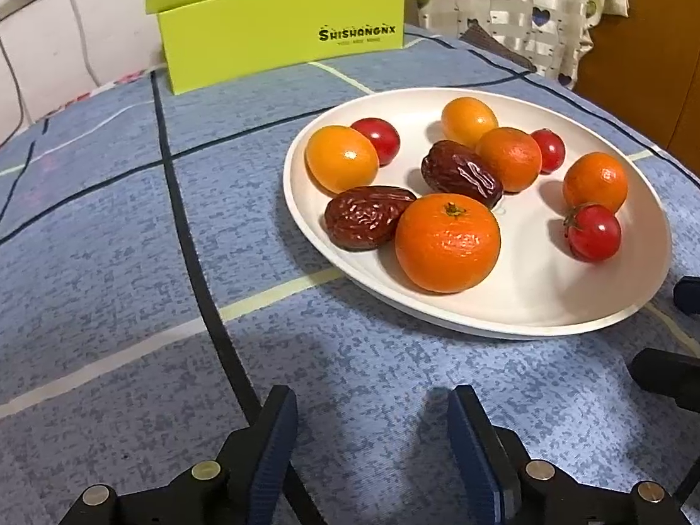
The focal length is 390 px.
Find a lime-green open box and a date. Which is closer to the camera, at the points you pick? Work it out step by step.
Lime-green open box: pixel (278, 24), depth ≈ 31.9 cm
Date: pixel (367, 217), depth ≈ 15.3 cm
Depths: 15.3 < 31.9
Closer: date
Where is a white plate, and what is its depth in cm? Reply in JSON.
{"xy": [537, 302], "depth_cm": 14.8}
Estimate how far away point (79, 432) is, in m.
0.11
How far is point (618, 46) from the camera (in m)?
0.68
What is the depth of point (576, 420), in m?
0.12
